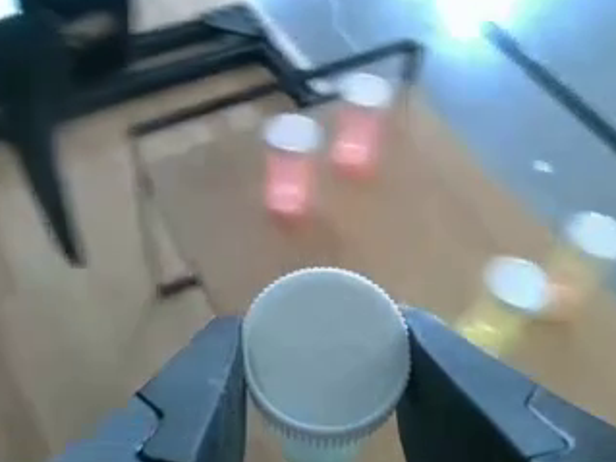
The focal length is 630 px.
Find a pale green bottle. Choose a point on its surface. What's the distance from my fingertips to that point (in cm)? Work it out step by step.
Where the fingertips would meet: at (324, 336), depth ≈ 10.9 cm
Pale green bottle: at (323, 364), depth ≈ 9.3 cm
Ahead = object depth - fingertip depth = 9.3 - 10.9 = -1.6 cm
Right of the fingertips ≈ -0.2 cm
Down from the fingertips ≈ 0.2 cm
Straight-line distance = √(ahead² + right² + down²) = √((-1.6)² + (-0.2)² + 0.2²) = 1.6 cm
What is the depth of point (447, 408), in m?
0.078
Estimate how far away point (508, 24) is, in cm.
215.3
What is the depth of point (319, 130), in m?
0.402
